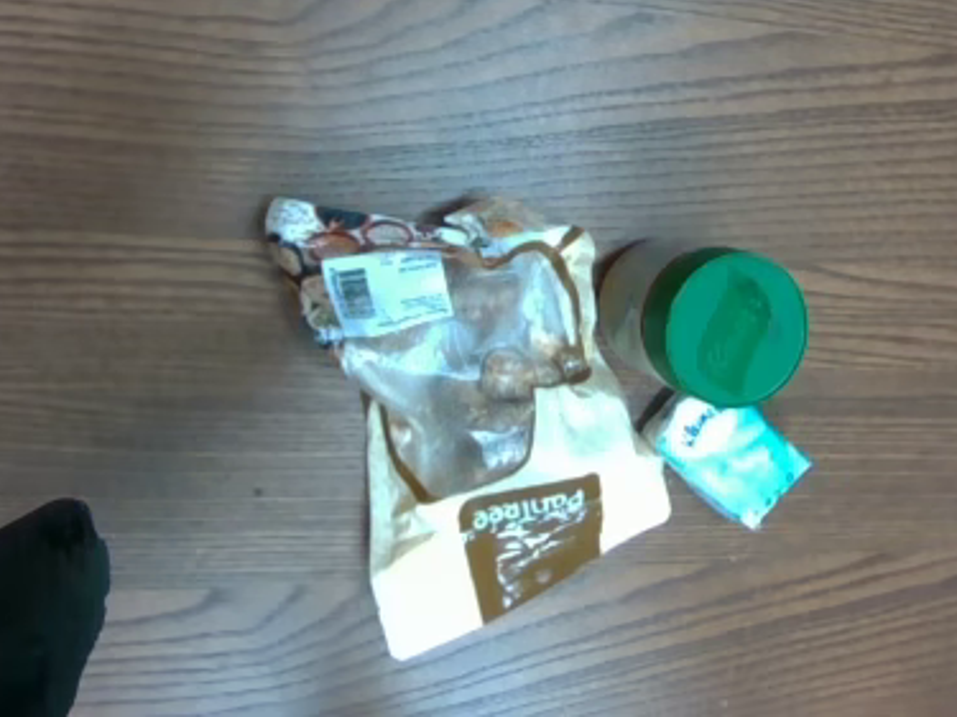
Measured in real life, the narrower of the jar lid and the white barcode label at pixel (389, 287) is the white barcode label.
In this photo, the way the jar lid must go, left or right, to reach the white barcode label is left.
